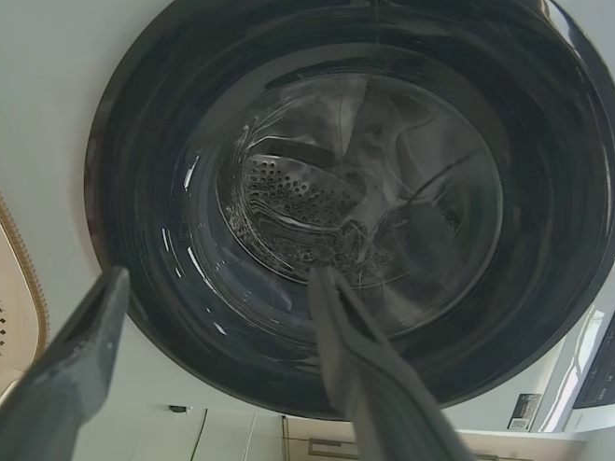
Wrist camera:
(1) How far does the camera sit from the spot at pixel (291,65)? Give it in cm. Leave out the unit.
Solution: 40.6
(2) I'm trying to tell which is farther from the camera, the spot at pixel (220,59) or the spot at pixel (426,220).
Solution: spot at pixel (426,220)
(3) Let me check the distance from the spot at pixel (220,59) to the spot at pixel (27,347). Give it in cm. Leave out the unit.
Solution: 36.8
